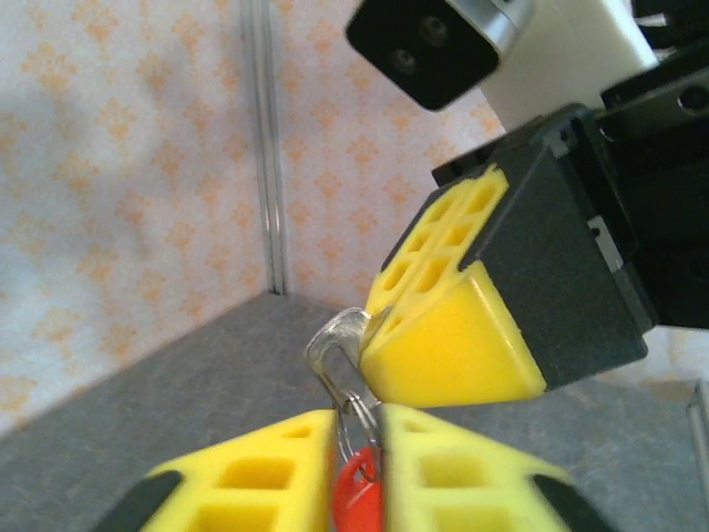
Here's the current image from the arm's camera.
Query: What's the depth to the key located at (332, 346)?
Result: 107 millimeters.
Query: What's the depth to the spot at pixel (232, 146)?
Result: 780 millimeters.
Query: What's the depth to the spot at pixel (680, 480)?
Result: 443 millimeters.
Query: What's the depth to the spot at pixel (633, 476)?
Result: 448 millimeters.
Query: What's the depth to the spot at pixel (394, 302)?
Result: 113 millimeters.
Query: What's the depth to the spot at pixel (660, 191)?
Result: 107 millimeters.
